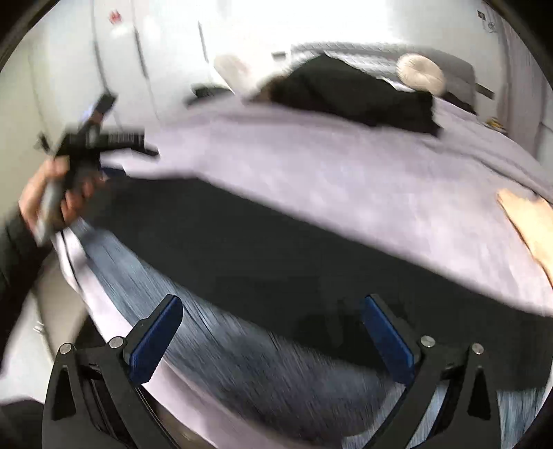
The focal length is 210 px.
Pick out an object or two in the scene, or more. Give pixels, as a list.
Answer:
- blue-grey patterned cloth (242, 352)
- pants (277, 249)

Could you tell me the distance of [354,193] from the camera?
0.26 metres

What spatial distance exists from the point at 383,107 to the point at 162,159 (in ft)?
1.77

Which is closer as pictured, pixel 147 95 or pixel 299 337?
pixel 299 337

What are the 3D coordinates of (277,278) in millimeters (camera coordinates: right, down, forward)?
(5, 37, 189)

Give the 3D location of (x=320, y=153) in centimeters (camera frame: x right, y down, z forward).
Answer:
(8.1, -14.0, 33.8)

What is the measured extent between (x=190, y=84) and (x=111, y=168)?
176.1 cm

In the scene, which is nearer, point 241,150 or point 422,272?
point 422,272

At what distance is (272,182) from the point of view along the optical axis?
29.4 centimetres

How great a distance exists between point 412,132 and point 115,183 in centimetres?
71.7

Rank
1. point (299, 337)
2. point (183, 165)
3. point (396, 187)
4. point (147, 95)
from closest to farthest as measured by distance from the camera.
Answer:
point (299, 337), point (396, 187), point (183, 165), point (147, 95)

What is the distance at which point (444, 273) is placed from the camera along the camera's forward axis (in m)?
0.16

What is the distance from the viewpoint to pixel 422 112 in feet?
1.23

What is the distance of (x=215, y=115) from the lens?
0.61 metres

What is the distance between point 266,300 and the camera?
0.18m

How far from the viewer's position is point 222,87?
5.225ft

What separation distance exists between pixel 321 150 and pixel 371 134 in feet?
0.47

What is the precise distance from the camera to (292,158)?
1.101 feet
